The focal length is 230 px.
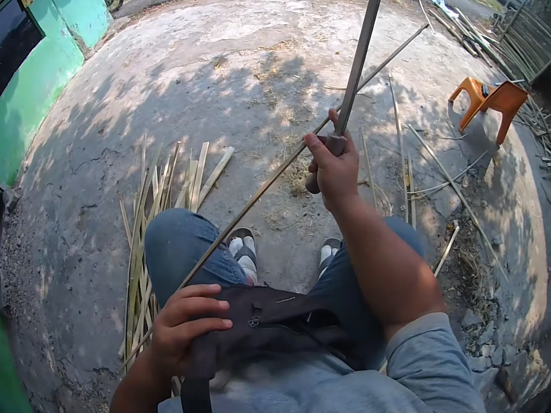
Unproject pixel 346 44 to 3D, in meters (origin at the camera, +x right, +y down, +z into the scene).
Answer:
(0.429, -1.037, 1.170)

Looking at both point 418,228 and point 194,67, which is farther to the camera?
point 194,67

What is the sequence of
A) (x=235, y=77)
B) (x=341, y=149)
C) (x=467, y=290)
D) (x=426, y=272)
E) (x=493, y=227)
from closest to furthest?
1. (x=426, y=272)
2. (x=341, y=149)
3. (x=467, y=290)
4. (x=493, y=227)
5. (x=235, y=77)

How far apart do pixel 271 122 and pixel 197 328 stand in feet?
2.919

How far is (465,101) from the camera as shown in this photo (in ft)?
3.107

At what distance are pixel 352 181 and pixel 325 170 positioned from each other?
4.4cm

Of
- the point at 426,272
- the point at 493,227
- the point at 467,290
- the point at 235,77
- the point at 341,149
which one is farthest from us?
the point at 235,77

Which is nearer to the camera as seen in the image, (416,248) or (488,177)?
(416,248)

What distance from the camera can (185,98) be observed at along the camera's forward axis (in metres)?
1.039

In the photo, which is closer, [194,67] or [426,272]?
[426,272]

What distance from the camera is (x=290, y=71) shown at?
1071mm

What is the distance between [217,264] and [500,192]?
1305 mm

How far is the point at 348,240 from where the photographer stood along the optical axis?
34.4 cm

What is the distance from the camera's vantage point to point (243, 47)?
118.0 centimetres

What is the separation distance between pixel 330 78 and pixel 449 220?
881 millimetres

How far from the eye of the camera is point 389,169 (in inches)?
34.10

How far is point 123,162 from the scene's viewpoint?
0.893m

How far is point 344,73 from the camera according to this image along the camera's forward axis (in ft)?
3.403

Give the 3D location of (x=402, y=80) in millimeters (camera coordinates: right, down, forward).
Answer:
(697, -714, 1026)

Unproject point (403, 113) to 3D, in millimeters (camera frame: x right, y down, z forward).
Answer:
(608, -448, 934)

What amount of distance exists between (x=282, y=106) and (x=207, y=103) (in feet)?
1.214

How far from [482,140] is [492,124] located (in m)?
0.179

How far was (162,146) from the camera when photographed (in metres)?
0.912
